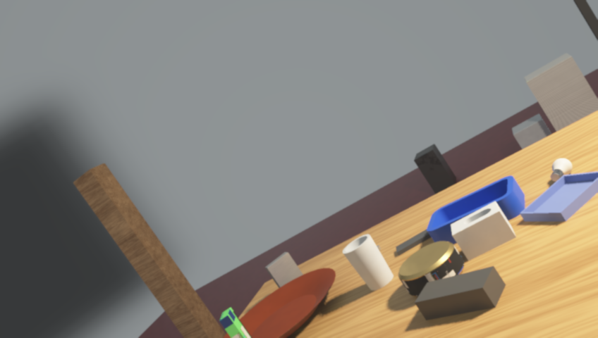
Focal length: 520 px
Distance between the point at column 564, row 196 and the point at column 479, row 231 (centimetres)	12.3
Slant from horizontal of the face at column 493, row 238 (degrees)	90
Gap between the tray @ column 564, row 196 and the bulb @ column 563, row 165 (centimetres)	0.5
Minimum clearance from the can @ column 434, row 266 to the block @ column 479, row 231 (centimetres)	0.5
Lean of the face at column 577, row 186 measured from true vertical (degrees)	90
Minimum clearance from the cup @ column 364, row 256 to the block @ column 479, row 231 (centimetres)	12.3
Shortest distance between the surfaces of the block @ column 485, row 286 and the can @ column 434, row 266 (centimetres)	1.4
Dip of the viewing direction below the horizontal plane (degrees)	5
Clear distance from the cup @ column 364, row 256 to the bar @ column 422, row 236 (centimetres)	5.5
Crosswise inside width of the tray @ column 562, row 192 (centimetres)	6.7
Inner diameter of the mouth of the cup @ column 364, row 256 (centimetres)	4.1
